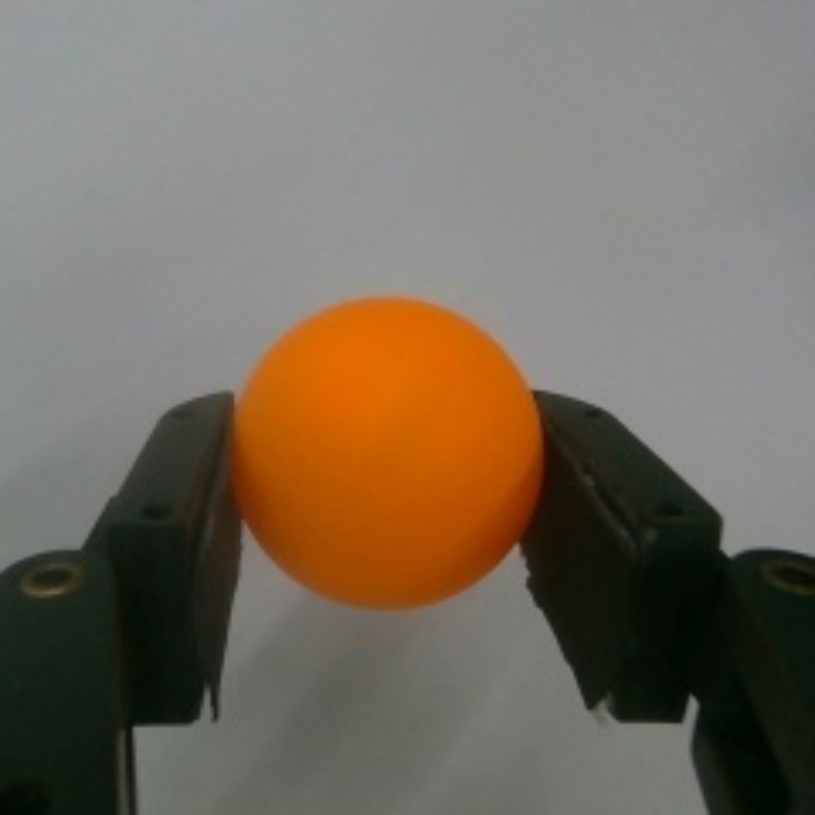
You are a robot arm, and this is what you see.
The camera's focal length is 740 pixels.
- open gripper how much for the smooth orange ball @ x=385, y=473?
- Maybe 0.035m.
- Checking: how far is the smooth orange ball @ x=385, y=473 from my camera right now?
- That's 0.071m.
